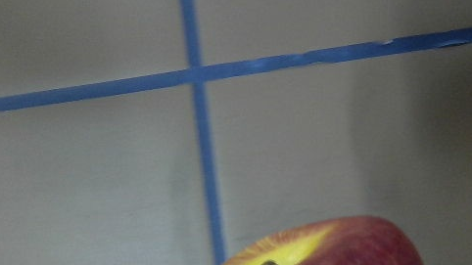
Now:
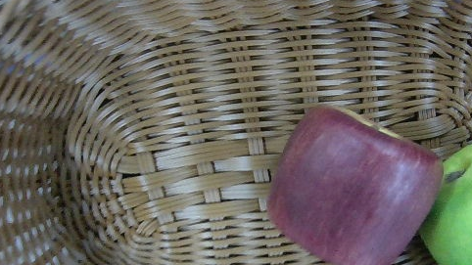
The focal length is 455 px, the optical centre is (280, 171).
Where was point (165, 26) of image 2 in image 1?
out of view
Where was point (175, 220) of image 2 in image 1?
out of view
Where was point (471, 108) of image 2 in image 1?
out of view
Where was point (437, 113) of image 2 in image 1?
out of view
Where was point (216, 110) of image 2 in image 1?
out of view
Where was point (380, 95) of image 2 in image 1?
out of view
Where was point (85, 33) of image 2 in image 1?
out of view
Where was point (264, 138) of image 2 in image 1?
out of view
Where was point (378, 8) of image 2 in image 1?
out of view
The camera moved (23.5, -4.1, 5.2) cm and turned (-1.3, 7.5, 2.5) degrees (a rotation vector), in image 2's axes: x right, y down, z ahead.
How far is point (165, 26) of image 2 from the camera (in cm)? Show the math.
Match in image 1: out of view, so can't triangulate
Depth by eye ≈ 23.7 cm
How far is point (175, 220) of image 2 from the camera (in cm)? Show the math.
Match in image 1: out of view, so can't triangulate
Depth by eye ≈ 26.5 cm
